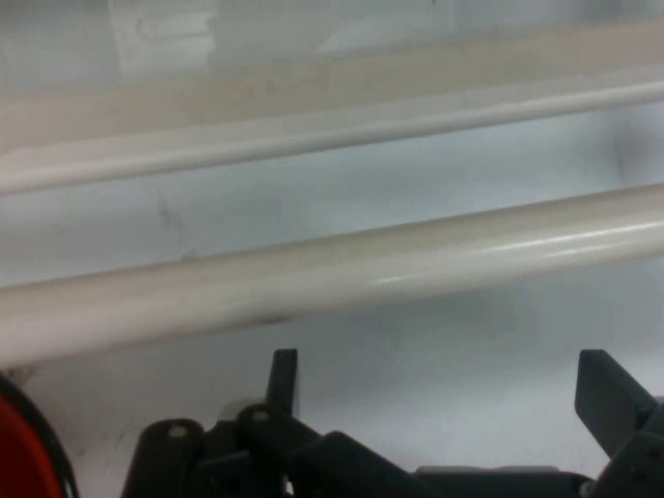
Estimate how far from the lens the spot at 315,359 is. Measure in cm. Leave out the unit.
28.9
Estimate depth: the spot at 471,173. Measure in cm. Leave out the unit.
29.1
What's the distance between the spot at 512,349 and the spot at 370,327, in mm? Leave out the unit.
68
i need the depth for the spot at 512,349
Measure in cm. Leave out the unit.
29.8
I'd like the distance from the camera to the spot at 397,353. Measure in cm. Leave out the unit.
29.3
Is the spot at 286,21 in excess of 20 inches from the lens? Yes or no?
No.
